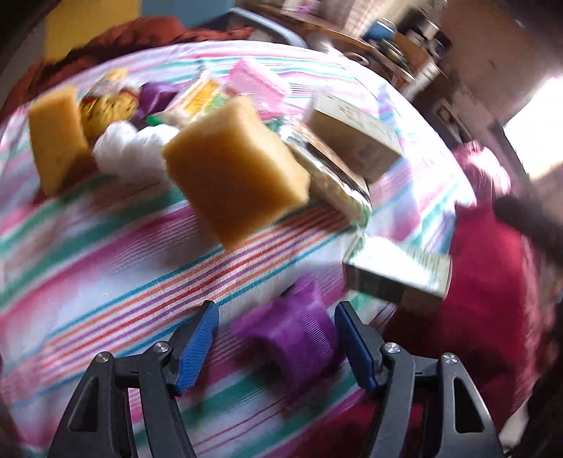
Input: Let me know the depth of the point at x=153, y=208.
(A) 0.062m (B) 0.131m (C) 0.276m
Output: (B) 0.131m
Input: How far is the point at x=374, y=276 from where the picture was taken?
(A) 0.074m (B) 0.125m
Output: (B) 0.125m
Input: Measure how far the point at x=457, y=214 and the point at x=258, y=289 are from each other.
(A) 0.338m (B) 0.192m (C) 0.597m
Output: (A) 0.338m
